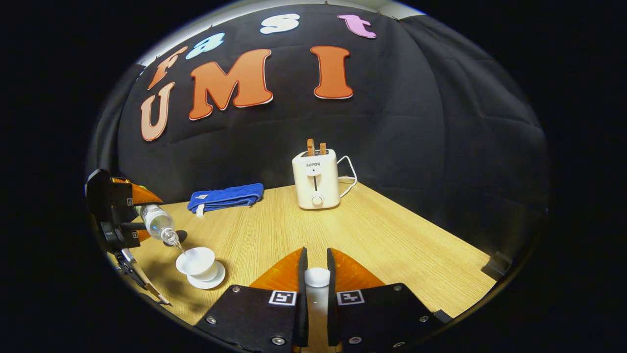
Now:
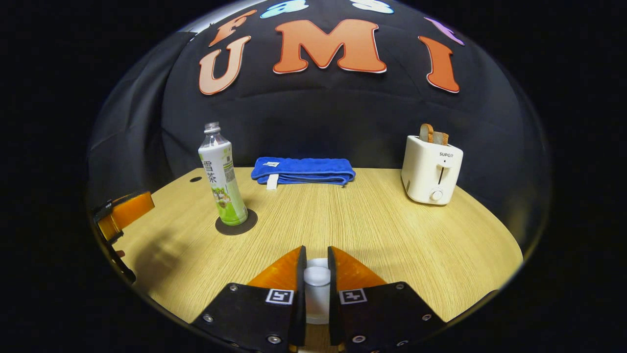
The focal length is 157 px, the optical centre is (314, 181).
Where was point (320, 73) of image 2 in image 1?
[222, 114]
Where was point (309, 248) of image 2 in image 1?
[212, 251]
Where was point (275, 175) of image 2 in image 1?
[202, 205]
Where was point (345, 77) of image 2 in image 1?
[241, 113]
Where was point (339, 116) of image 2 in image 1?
[241, 149]
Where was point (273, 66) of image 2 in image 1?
[189, 113]
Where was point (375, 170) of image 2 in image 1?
[285, 187]
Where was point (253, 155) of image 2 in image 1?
[187, 190]
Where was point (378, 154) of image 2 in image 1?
[282, 173]
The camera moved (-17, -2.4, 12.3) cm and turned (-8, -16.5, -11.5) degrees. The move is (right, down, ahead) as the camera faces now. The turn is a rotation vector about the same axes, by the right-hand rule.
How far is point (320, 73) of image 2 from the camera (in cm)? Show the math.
In image 1: (222, 114)
Lens distortion: too large to triangulate
Depth by eye: about 41.4 cm
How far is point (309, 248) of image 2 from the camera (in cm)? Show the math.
In image 1: (212, 251)
Lens distortion: too large to triangulate
Depth by eye: about 23.3 cm
